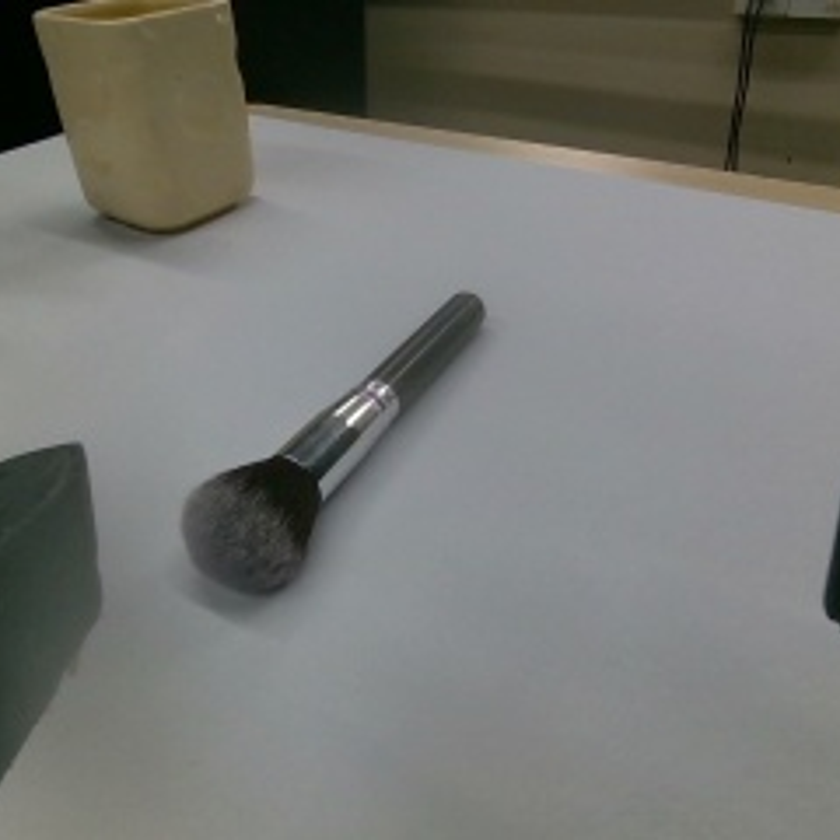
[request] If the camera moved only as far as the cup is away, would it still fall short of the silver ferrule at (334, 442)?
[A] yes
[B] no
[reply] B
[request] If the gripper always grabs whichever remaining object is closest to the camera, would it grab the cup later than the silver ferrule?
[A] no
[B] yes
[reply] B
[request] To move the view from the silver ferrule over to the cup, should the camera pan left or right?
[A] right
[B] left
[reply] B
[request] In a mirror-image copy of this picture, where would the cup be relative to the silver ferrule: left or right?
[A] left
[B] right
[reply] B
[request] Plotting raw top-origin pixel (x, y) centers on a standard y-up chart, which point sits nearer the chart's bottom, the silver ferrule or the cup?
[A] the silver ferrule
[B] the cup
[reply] B
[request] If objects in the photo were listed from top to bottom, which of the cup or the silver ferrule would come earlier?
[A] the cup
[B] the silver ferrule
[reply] A
